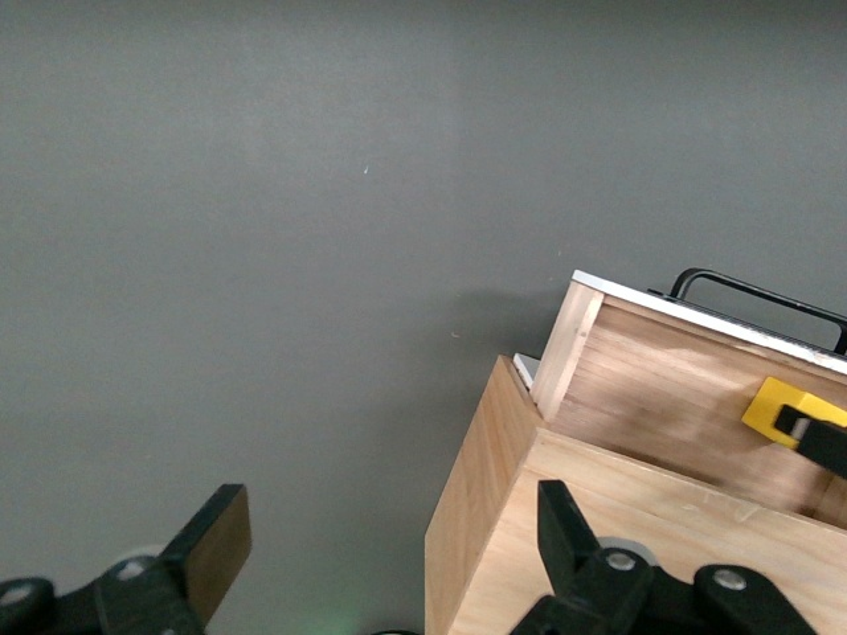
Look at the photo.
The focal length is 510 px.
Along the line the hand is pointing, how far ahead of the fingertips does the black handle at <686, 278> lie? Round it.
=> The black handle at <686, 278>: 26 centimeters.
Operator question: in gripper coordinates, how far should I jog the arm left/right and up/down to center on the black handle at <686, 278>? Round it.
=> The sideways and vertical offset from the gripper's axis to the black handle at <686, 278> is 22 centimeters right and 8 centimeters up.
